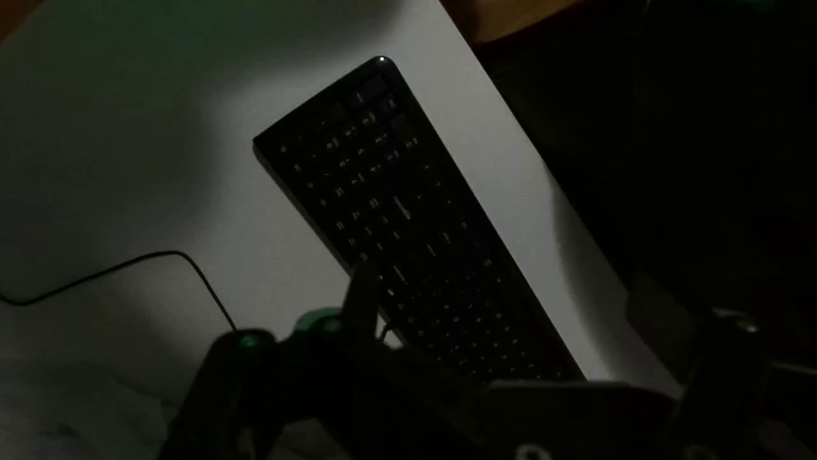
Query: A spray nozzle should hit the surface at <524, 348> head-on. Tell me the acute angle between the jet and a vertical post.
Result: 4 degrees.
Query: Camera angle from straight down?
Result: 22 degrees.
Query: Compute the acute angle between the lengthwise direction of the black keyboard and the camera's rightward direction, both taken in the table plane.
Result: 58 degrees.
